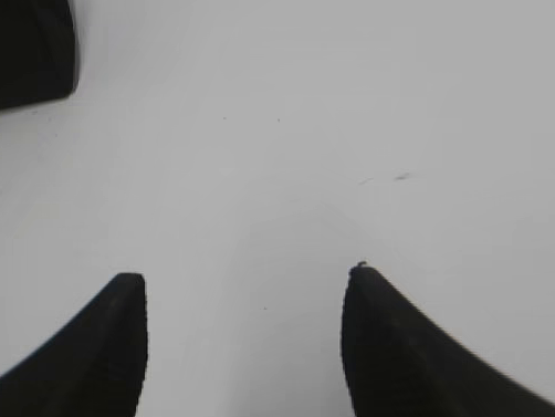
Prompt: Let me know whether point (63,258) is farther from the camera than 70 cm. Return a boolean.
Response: false

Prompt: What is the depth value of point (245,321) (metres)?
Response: 0.344 m

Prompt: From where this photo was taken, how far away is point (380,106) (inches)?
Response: 17.4 in

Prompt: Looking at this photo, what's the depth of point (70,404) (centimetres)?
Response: 7.1 cm

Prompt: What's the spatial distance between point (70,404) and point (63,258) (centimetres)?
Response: 31.5 cm

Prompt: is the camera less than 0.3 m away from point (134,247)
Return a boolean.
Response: false

